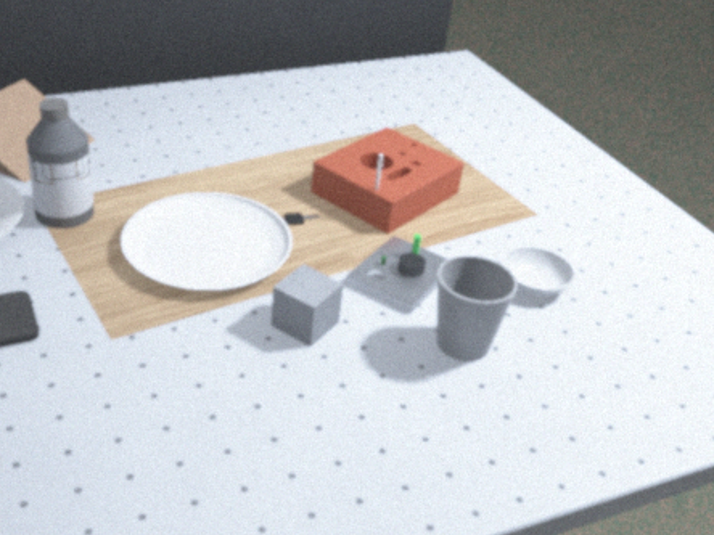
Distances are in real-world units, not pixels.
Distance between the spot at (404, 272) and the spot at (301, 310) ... 15.1 cm
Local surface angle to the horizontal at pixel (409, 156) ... 2 deg
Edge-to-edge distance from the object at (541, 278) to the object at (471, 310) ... 7.0 cm
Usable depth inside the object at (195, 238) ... 1.1 cm
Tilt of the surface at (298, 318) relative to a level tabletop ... 90 deg
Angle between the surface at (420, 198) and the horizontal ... 89 deg
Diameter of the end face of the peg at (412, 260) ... 2.9 cm
